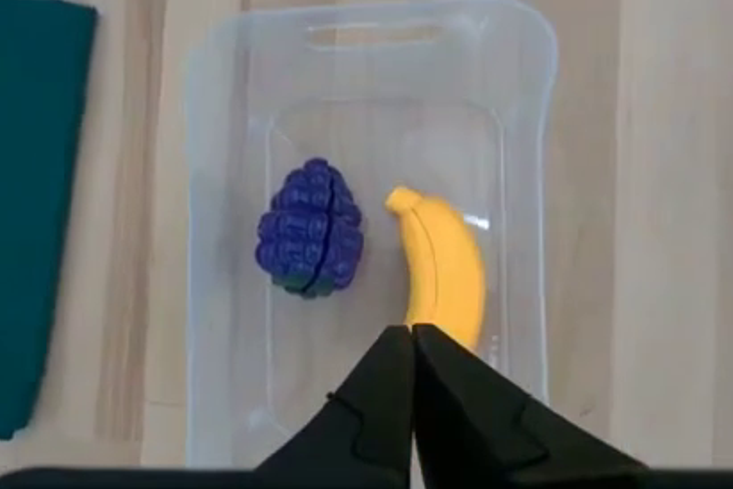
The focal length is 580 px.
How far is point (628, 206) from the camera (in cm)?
27.7
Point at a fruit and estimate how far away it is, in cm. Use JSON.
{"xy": [311, 240], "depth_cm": 24.4}
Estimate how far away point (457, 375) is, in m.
0.08
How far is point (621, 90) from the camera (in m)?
0.28
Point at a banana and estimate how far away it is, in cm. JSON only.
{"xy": [443, 252], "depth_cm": 25.1}
